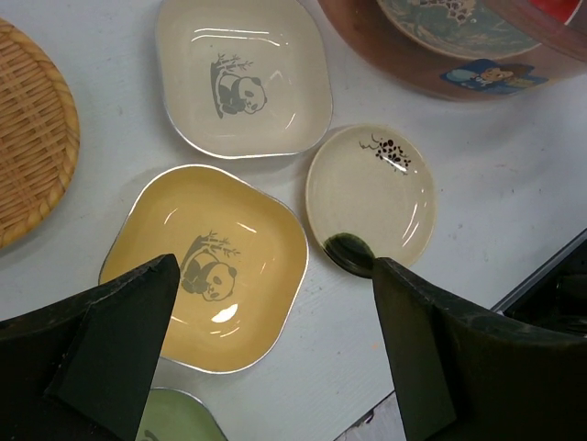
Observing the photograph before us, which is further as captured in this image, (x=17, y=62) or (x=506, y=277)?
(x=506, y=277)

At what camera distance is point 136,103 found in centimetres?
29.2

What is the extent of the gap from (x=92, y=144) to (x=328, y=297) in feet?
0.796

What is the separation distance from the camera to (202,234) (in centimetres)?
30.4

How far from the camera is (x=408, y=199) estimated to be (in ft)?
1.249

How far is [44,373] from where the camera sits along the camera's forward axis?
71 mm

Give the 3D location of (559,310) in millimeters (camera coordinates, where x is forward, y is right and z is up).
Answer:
(447, 342, -108)

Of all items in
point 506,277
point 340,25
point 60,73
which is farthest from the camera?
point 506,277

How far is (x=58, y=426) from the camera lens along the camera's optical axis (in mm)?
78

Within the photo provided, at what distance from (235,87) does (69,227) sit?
7.06 inches

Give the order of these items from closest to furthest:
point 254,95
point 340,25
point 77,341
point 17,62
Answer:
point 77,341 < point 17,62 < point 254,95 < point 340,25

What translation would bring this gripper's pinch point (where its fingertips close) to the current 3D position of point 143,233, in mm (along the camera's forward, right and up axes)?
(128, -105, 9)

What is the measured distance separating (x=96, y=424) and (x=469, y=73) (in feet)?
1.232

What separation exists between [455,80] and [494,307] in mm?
266

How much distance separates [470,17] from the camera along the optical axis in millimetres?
264

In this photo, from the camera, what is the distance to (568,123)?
19.44 inches

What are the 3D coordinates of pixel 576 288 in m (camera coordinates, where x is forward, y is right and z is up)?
(0.434, 0.354, -0.078)

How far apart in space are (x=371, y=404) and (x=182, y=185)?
0.913 ft

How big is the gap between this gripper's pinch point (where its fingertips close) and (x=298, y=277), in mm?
156

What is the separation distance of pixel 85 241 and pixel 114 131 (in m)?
0.089

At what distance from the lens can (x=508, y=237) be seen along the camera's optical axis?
440 millimetres

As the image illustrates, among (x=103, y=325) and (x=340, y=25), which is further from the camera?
(x=340, y=25)

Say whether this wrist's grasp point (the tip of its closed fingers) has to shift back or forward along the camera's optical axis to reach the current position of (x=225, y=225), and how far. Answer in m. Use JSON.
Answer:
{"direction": "forward", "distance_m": 0.162}

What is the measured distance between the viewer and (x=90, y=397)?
8.7cm

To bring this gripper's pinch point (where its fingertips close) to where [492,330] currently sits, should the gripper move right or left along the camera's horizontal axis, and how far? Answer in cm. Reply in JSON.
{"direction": "right", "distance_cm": 4.7}

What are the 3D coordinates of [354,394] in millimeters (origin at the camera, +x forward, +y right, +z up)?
(350, 66, -167)

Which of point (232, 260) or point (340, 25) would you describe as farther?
point (340, 25)
